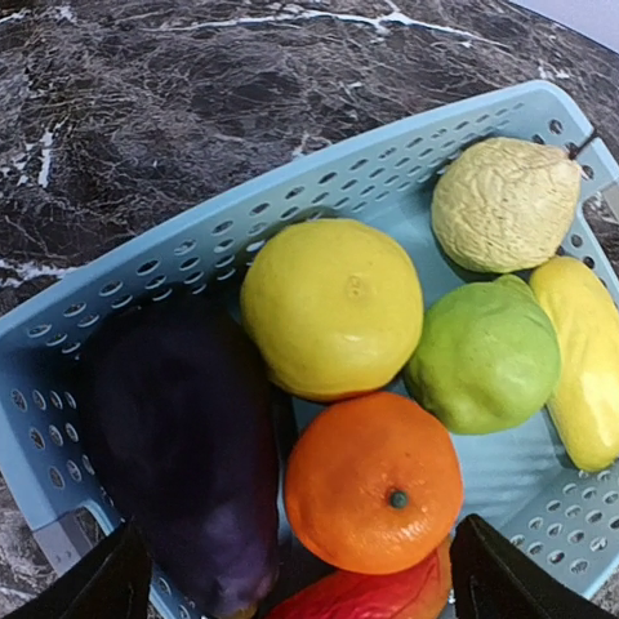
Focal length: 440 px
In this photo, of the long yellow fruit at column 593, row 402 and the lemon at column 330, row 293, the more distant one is the long yellow fruit.
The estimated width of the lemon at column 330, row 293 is 68 mm.
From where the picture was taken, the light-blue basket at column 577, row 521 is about 173 mm away.
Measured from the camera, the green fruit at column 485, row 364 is 161 mm away.
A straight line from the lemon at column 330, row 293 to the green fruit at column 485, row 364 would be 68 mm long.
